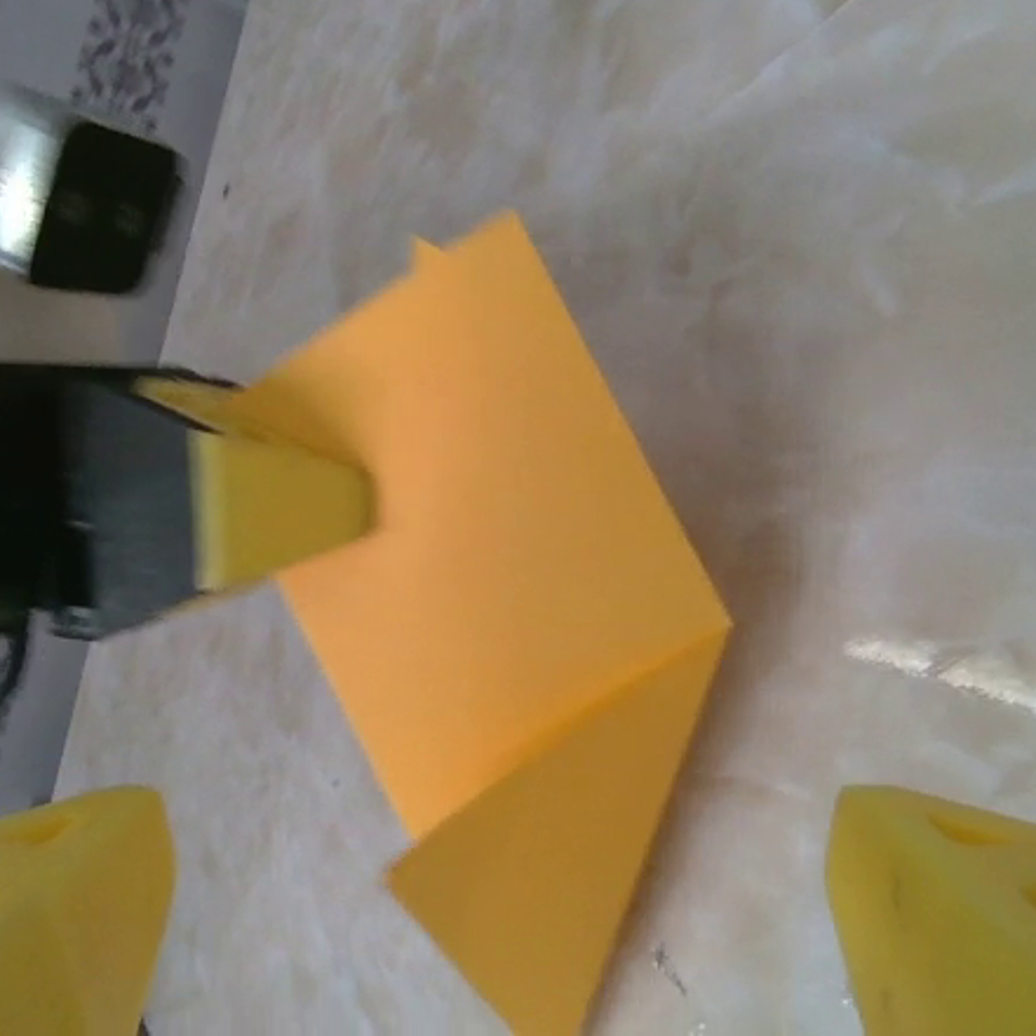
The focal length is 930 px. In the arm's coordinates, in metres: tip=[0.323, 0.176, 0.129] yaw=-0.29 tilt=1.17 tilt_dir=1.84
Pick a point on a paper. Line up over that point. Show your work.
Paper: at (520, 637)
Spot straight below the gripper: (1032, 864)
Error right in the picture ≈ -0.063 m
Error up in the picture ≈ 0.045 m
Picture right, in the arm's axes = (cos(yaw), sin(yaw)) = (cos(-0.29), sin(-0.29)) = (0.958, -0.286)
Picture up, in the arm's axes = (-sin(yaw), cos(yaw)) = (0.286, 0.958)
Move = error right × picture right + error up × picture up = -0.063 × (0.958, -0.286) + 0.045 × (0.286, 0.958) = (-0.047, 0.061) m
New position = tip + move = (0.323, 0.176) + (-0.047, 0.061) = (0.276, 0.237) m
Distance to move = √((-0.047)² + 0.061²) = 0.077 m
Lined up before moving (within 0.02 m)? 0.077 ≥ 0.02, so no
